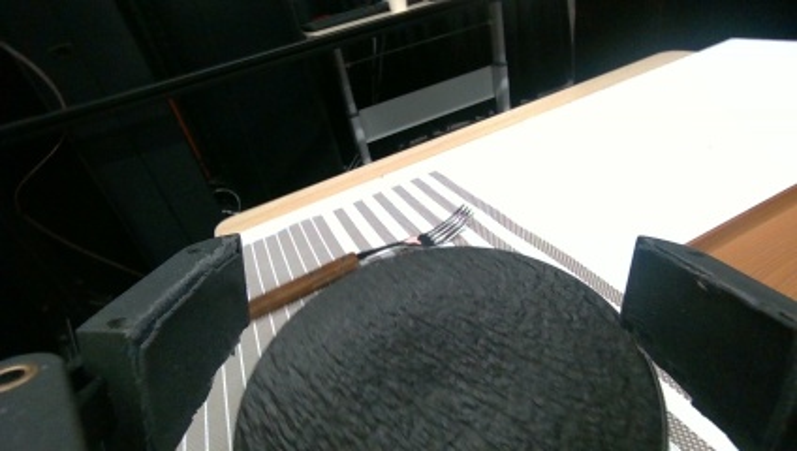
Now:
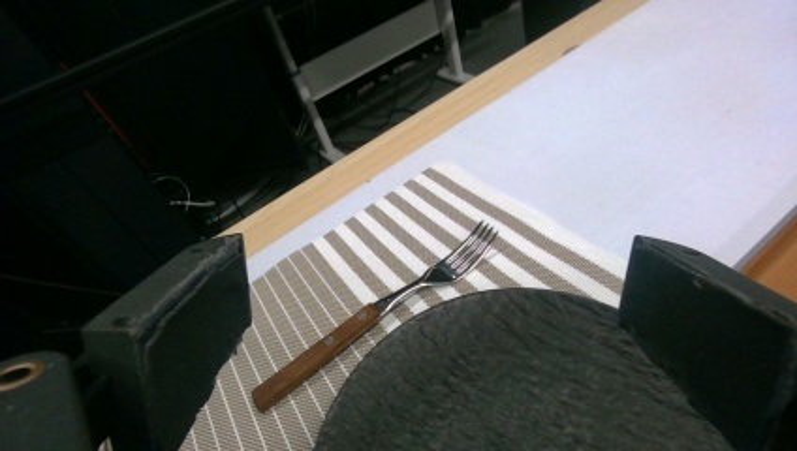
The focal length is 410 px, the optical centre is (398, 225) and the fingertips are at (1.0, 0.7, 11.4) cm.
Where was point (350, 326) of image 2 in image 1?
[332, 266]
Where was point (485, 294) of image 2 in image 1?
[444, 248]
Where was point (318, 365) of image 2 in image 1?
[299, 293]
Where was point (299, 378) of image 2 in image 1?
[281, 300]
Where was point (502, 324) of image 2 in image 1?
[454, 272]
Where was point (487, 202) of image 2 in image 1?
[472, 194]
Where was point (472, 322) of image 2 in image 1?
[428, 268]
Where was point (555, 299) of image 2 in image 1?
[503, 258]
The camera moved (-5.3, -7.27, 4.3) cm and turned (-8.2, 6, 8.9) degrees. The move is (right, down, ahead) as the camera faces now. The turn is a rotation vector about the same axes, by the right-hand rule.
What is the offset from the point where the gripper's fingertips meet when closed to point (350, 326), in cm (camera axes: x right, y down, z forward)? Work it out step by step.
Match in image 1: (332, 266)
Lens distortion: small
With the camera's turn undone = (332, 266) rotated by (8.2, -6, -8.9) degrees = (290, 221)
Disparity in y = 221 - 326 = -105 px
Pixels from centre = 221 - 225 = -4 px
Depth = (focal length · move down - pixels from centre · move ahead) / disparity = (410 · (-7.27) - (-4) · 4.3) / (-105) = (-2980.7 - (-17.2)) / (-105) = -2963.5 / (-105) = 28.2 cm
Right of the camera = (x - centre x) · depth / focal length = (350 - 398) · 28.2 / 410 = -3.3 cm
Down from the camera = (y - centre y) · depth / focal length = (326 - 225) · 28.2 / 410 = 6.9 cm
From the fingertips = (right, down, depth) - fingertips = (-3.3, 6.9, 28.2) - (1.0, 0.7, 11.4) = (-4.3, 6.2, 16.8) cm
Would the fingertips close on that exact spot? no
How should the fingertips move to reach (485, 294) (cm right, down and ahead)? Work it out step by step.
Match in image 1: (444, 248)
Lens distortion: small
With the camera's turn undone = (444, 248) rotated by (8.2, -6, -8.9) degrees = (399, 185)
Disparity in y = 185 - 294 = -109 px
Pixels from centre = 185 - 225 = -40 px
Depth = (focal length · move down - pixels from centre · move ahead) / disparity = (410 · (-7.27) - (-40) · 4.3) / (-109) = (-2980.7 - (-172)) / (-109) = -2808.7 / (-109) = 25.8 cm
Right of the camera = (x - centre x) · depth / focal length = (485 - 398) · 25.8 / 410 = 5.5 cm
Down from the camera = (y - centre y) · depth / focal length = (294 - 225) · 25.8 / 410 = 4.3 cm
From the fingertips = (right, down, depth) - fingertips = (5.5, 4.3, 25.8) - (1.0, 0.7, 11.4) = (4.5, 3.6, 14.4) cm
Would the fingertips close on that exact spot? no
